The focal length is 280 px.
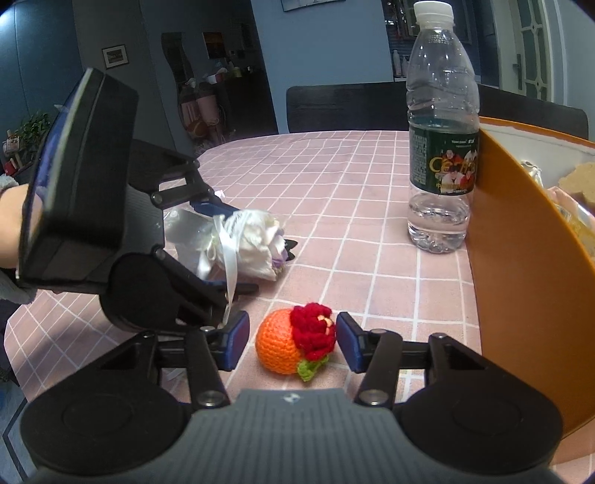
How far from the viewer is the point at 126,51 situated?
1687mm

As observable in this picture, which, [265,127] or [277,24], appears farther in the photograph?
[265,127]

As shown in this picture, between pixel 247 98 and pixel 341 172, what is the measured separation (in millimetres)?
3165

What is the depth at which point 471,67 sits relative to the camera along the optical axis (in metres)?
0.15

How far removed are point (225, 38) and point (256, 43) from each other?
718 mm

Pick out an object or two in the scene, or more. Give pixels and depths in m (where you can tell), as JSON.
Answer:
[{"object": "crocheted orange ball", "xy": [277, 346], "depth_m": 0.155}, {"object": "red knitted flower", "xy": [314, 329], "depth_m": 0.150}, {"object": "clear water bottle", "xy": [440, 148]}, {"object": "orange box", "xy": [521, 282], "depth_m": 0.116}]

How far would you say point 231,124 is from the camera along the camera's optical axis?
287.3 centimetres

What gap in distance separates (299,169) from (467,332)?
1.243 ft

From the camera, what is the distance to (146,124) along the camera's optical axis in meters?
2.17

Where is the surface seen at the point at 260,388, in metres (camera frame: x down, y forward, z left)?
(0.091, 0.171, 0.023)

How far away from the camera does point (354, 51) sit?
1.48 m

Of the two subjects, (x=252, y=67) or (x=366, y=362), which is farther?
(x=252, y=67)

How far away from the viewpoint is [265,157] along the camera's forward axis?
56.9 centimetres

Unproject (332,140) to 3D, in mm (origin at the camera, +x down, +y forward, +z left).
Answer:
(-249, 590, -85)

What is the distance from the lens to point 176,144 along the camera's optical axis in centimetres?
257.9

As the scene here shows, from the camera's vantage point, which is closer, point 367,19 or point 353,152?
point 353,152

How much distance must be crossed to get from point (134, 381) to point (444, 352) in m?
0.10

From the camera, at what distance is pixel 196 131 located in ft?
8.72
